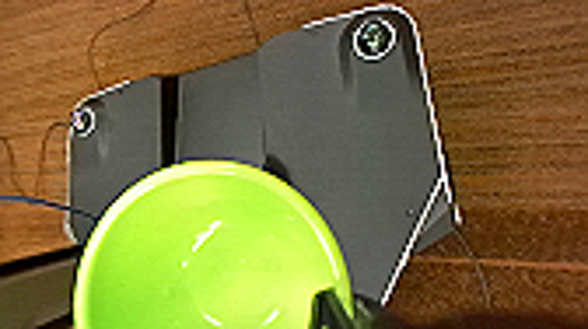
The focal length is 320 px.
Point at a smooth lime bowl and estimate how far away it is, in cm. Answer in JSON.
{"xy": [211, 253], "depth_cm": 15.3}
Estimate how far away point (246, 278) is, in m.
0.149
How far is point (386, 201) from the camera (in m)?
0.394
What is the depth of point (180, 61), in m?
0.721
